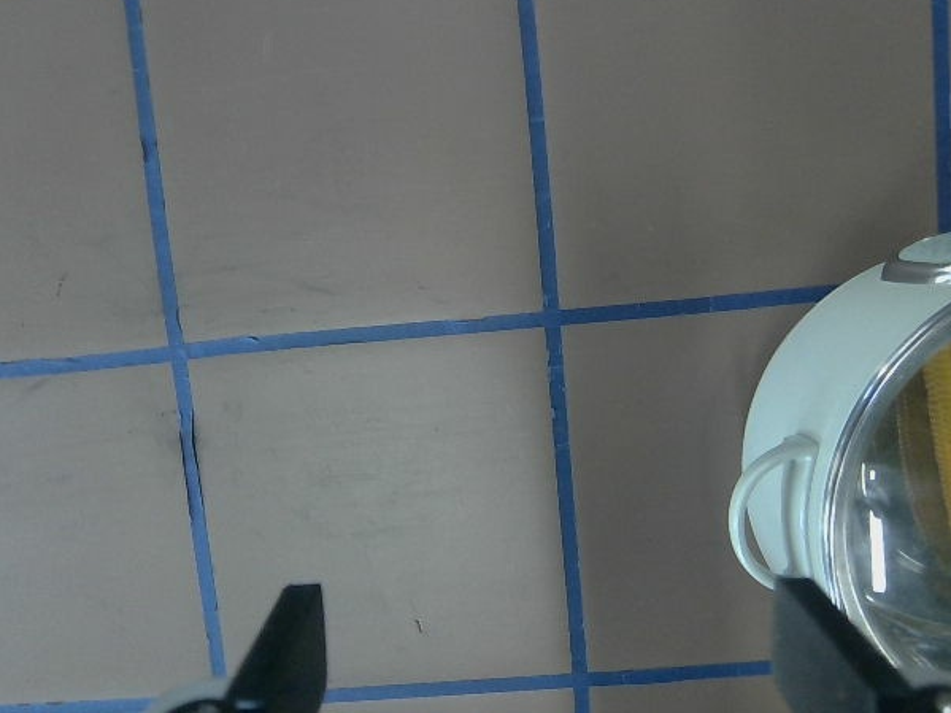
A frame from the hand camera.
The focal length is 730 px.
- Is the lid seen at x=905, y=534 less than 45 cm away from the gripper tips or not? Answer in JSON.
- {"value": true}
